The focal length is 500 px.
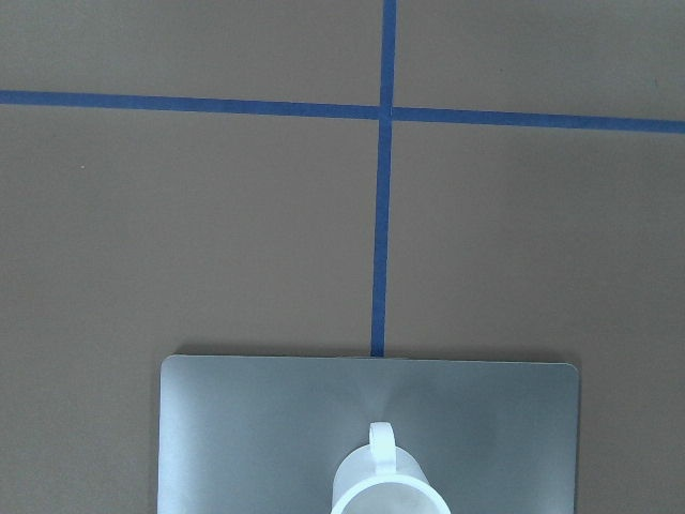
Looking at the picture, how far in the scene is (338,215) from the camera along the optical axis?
0.37 metres

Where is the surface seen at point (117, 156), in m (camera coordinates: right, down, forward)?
(-0.167, -0.076, 0.367)

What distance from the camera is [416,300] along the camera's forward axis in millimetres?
375

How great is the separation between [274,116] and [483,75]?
16.0 cm

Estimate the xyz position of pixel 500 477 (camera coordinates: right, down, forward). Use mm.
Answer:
(116, 160, 364)

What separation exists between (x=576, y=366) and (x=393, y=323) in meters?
0.14

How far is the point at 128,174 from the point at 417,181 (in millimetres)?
215

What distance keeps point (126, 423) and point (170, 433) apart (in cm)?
3.8

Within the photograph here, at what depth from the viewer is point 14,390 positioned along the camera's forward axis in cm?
36.6

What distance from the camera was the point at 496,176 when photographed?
1.232 ft

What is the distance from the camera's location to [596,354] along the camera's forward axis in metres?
0.38

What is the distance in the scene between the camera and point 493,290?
0.38 metres

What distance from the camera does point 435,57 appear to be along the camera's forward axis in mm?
373

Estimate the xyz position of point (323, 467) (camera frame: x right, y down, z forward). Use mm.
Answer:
(-14, 151, 361)

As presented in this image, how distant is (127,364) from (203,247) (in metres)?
0.10

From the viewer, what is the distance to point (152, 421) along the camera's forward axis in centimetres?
36.9

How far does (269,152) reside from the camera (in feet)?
1.22

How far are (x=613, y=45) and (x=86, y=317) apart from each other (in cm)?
44.6
